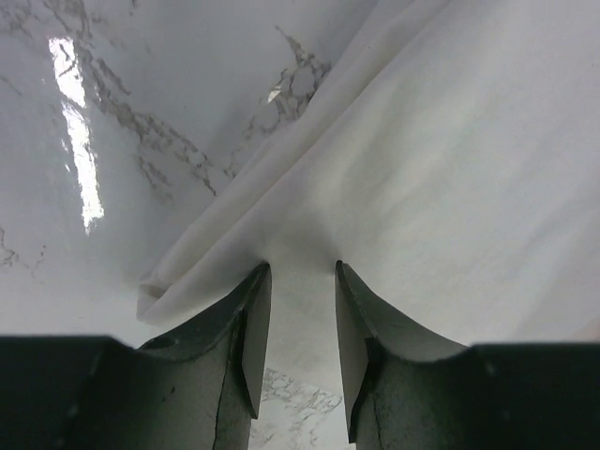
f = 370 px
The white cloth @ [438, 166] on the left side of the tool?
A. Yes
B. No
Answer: B
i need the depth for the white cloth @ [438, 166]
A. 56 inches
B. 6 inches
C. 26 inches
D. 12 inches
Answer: B
